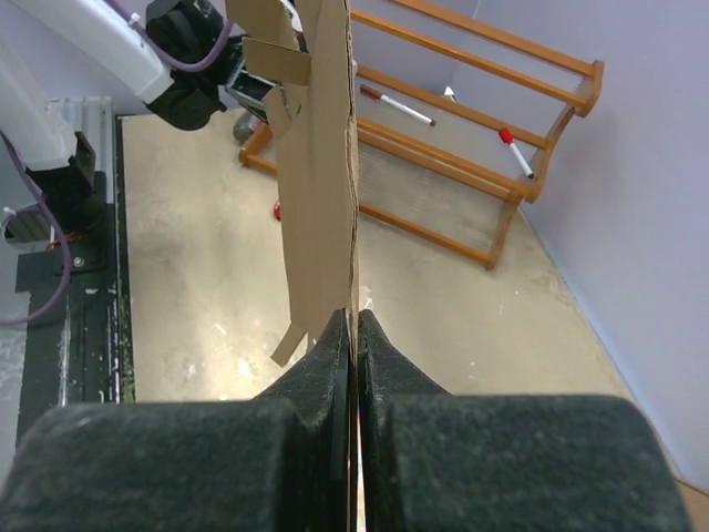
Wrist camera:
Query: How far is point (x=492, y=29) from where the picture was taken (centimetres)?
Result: 62.4 centimetres.
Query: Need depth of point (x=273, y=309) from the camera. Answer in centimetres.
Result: 66.1 centimetres.
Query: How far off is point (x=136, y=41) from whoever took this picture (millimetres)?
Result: 451 millimetres.
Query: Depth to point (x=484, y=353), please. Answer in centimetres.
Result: 67.5 centimetres.
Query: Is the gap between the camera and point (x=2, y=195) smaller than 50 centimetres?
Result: No.
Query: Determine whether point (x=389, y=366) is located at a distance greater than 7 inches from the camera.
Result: No.
